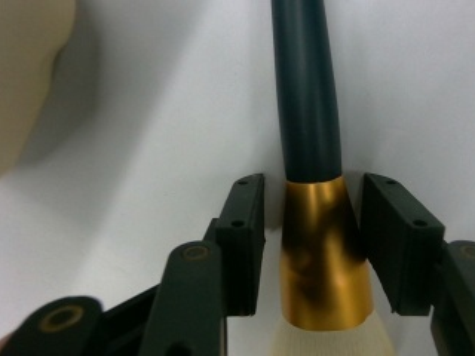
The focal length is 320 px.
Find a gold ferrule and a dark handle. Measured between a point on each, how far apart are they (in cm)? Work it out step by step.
Gold ferrule: at (322, 251), depth ≈ 8.2 cm
Dark handle: at (306, 89), depth ≈ 7.8 cm
Gap in the image plane ≈ 4.0 cm
Depth gap = 8.2 − 7.8 = 0.4 cm
Total distance = √(gap in the image plane² + depth gap²) = √(4.0² + 0.4²) = 4.0 cm
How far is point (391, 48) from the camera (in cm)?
9.5
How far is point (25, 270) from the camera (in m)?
0.123
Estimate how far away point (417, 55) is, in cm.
9.6
